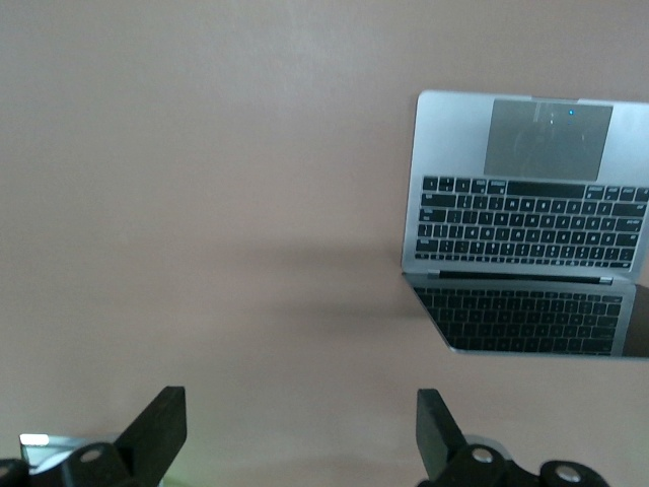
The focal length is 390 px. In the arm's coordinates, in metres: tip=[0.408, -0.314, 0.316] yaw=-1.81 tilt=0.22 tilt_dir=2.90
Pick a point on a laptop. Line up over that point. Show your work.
Laptop: at (525, 235)
Going straight down, the gripper lands at: (318, 219)
Offset right in the image ≈ 0.249 m
Offset up in the image ≈ -0.024 m
Image right, in the arm's axes = (cos(yaw), sin(yaw)) = (cos(-1.81), sin(-1.81)) = (-0.237, -0.972)
Image up, in the arm's axes = (-sin(yaw), cos(yaw)) = (0.972, -0.237)
Move = offset right × image right + offset up × image up = 0.249 × (-0.237, -0.972) + (-0.024) × (0.972, -0.237) = (-0.082, -0.236) m
Target = tip + move = (0.408, -0.314) + (-0.082, -0.236) = (0.326, -0.550) m
Length of the move = √((-0.082)² + (-0.236)²) = 0.250 m
Lined up to begin with (within 0.02 m)? 0.250 ≥ 0.02, so no
